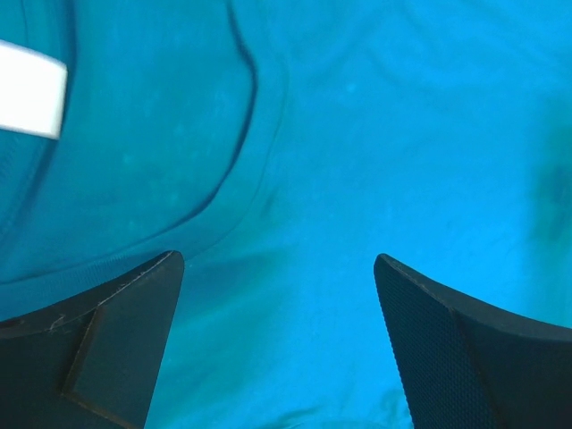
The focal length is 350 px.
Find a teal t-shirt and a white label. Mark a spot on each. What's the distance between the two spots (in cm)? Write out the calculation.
Teal t-shirt: at (279, 142), depth ≈ 17.8 cm
White label: at (32, 78), depth ≈ 11.6 cm
Offset in the image plane ≈ 8.3 cm
Depth offset = 17.8 - 11.6 = 6.2 cm
Straight-line distance = sqrt(offset in the image plane^2 + depth offset^2) = sqrt(8.3^2 + 6.2^2) = 10.4 cm
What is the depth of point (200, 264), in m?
0.162
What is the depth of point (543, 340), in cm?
5.8
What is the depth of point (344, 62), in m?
0.195
